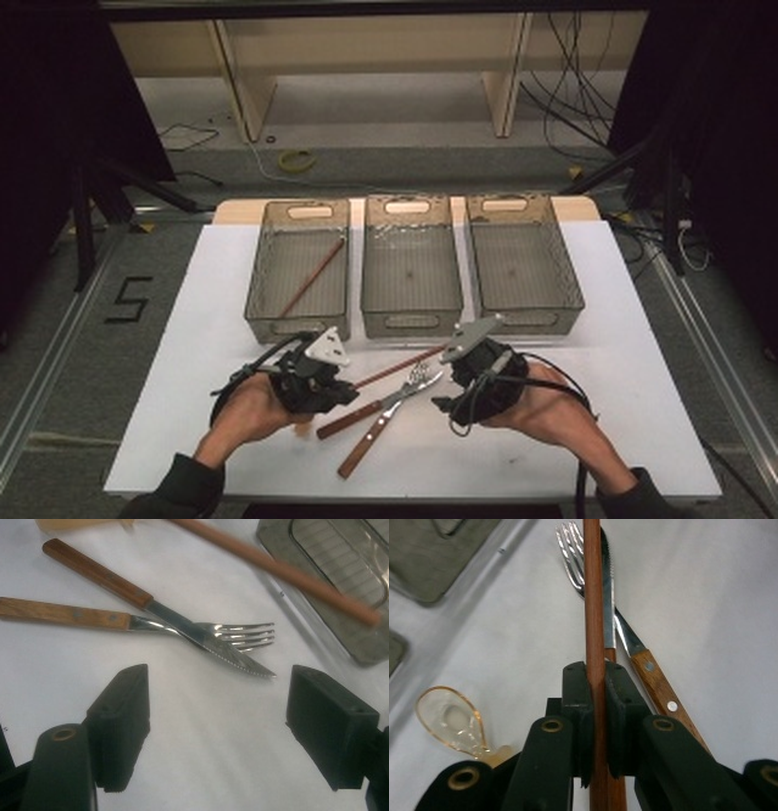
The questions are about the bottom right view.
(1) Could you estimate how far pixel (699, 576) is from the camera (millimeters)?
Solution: I'd say 202 mm.
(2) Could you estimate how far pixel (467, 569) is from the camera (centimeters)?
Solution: Approximately 18.5 cm.
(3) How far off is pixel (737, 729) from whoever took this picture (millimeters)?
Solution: Its depth is about 168 mm.
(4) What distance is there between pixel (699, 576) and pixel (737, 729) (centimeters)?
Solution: roughly 11.2 cm
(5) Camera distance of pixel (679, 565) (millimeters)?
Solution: 204 mm from the camera.
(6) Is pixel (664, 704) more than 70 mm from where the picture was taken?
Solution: Yes
